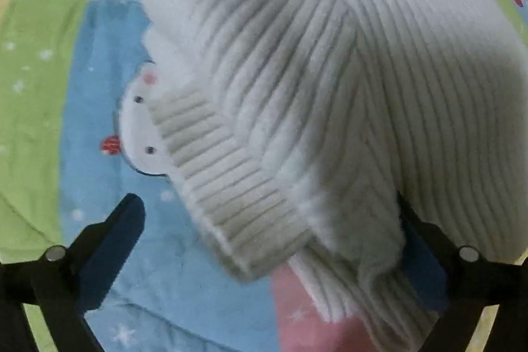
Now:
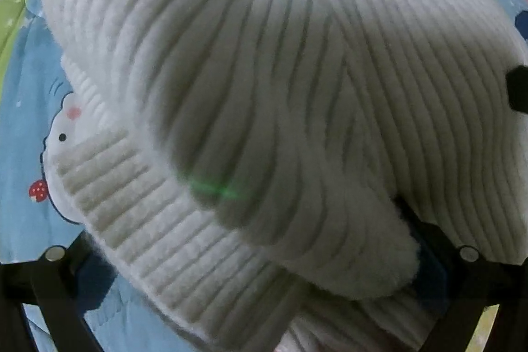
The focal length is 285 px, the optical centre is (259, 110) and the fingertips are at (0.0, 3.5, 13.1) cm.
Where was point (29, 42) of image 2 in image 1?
[100, 16]
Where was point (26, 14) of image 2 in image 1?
out of view
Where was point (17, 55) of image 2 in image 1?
[88, 26]
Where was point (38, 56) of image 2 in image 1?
[111, 29]
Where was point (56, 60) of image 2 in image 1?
[133, 34]
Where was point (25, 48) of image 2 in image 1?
[96, 20]
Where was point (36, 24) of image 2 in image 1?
[106, 0]
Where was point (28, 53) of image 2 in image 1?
[100, 26]
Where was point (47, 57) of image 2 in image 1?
[121, 30]
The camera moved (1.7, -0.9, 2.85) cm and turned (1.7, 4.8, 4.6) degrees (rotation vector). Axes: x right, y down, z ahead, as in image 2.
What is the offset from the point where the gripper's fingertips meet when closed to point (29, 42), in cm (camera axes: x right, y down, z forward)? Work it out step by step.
In image 1: (100, 16)
Lens distortion: too large to triangulate
Depth by eye ≈ 14.1 cm
Right of the camera ≈ -15.4 cm
Down from the camera ≈ -4.6 cm
From the fingertips = (right, down, depth) − fingertips = (-15.4, -4.6, 14.1) − (0.0, 3.5, 13.1) = (-15.4, -8.1, 1.0) cm
Would the fingertips close on that exact spot? no
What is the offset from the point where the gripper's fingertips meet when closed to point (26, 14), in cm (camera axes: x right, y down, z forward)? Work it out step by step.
In image 1: out of view, so can't triangulate
Depth by eye ≈ 15.1 cm
Right of the camera ≈ -17.5 cm
Down from the camera ≈ -7.3 cm
From the fingertips = (right, down, depth) − fingertips = (-17.5, -7.3, 15.1) − (0.0, 3.5, 13.1) = (-17.5, -10.8, 2.0) cm
Would the fingertips close on that exact spot? no
